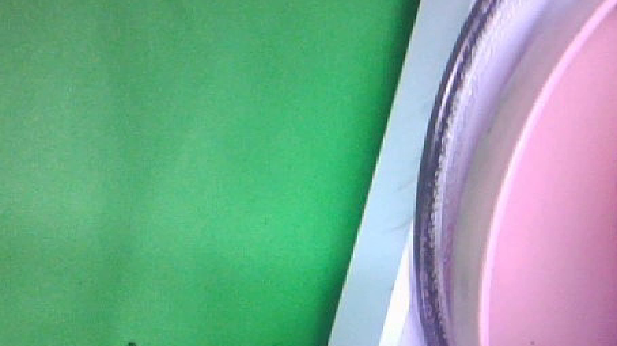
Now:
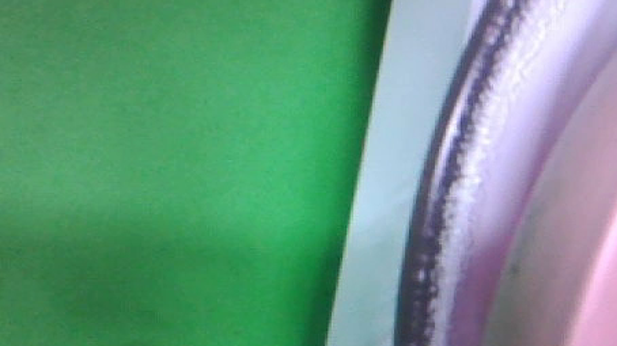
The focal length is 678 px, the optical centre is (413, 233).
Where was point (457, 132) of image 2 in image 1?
[458, 59]
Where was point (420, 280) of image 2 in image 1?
[432, 140]
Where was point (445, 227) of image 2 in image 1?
[451, 112]
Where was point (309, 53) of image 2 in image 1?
[366, 15]
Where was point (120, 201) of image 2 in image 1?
[254, 90]
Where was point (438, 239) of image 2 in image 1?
[443, 117]
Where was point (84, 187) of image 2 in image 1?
[237, 79]
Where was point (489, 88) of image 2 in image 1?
[478, 36]
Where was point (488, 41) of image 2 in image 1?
[479, 10]
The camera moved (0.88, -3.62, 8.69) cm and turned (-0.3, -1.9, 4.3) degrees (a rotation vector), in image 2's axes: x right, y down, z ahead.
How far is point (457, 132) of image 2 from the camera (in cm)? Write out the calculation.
Same point in image 1: (458, 59)
Lens distortion: small
With the camera's turn undone = (458, 59) rotated by (0.3, 1.9, -4.3) degrees = (467, 51)
Disparity in y = 51 - 132 = -81 px
Pixels from centre = 51 - 233 = -182 px
Depth = (focal length · move down - pixels from centre · move ahead) / disparity = (678 · (-3.62) - (-182) · 8.69) / (-81) = (-2454.36 - (-1581.58)) / (-81) = -872.78 / (-81) = 10.8 cm
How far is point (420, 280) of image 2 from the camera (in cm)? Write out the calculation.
Same point in image 1: (432, 140)
Lens distortion: small
With the camera's turn undone = (432, 140) rotated by (0.3, 1.9, -4.3) degrees = (447, 134)
Disparity in y = 134 - 280 = -146 px
Pixels from centre = 134 - 233 = -99 px
Depth = (focal length · move down - pixels from centre · move ahead) / disparity = (678 · (-3.62) - (-99) · 8.69) / (-146) = (-2454.36 - (-860.31)) / (-146) = -1594.05 / (-146) = 10.9 cm
